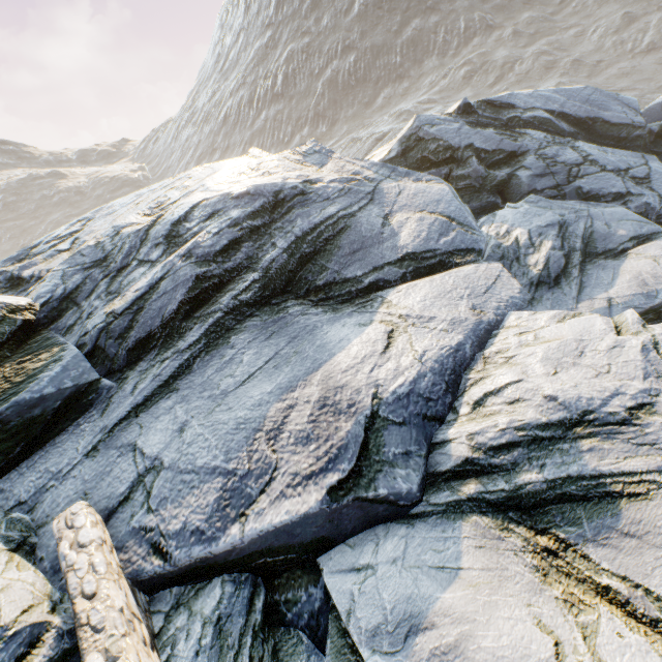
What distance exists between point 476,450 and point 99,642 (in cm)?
503

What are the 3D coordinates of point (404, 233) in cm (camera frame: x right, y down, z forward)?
(230, -305, 1031)

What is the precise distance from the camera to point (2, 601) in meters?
3.62

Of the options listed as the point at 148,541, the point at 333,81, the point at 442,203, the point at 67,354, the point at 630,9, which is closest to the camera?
the point at 148,541

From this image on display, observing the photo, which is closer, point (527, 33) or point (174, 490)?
point (174, 490)

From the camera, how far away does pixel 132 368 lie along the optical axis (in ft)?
25.3

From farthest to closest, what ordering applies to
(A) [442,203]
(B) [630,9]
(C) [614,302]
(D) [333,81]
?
(D) [333,81] > (B) [630,9] > (A) [442,203] > (C) [614,302]

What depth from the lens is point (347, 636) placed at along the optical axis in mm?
4504

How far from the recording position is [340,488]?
184 inches

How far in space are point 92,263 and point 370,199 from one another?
9228 mm

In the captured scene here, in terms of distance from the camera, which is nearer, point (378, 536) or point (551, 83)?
point (378, 536)

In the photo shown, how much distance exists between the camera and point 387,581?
4344mm

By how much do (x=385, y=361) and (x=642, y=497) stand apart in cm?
390

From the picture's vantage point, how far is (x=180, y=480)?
17.6ft

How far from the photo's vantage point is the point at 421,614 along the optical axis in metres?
3.88

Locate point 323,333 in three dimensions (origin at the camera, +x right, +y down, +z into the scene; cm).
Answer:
(-18, 6, 762)

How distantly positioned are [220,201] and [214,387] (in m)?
6.59

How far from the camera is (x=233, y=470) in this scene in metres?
5.25

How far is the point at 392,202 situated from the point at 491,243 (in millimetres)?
3747

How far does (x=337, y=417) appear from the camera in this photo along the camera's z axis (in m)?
5.50

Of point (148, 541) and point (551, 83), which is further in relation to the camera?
point (551, 83)

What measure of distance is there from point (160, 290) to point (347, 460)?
654 cm

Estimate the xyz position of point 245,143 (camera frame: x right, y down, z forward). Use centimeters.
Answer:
(-1995, -4389, 7738)
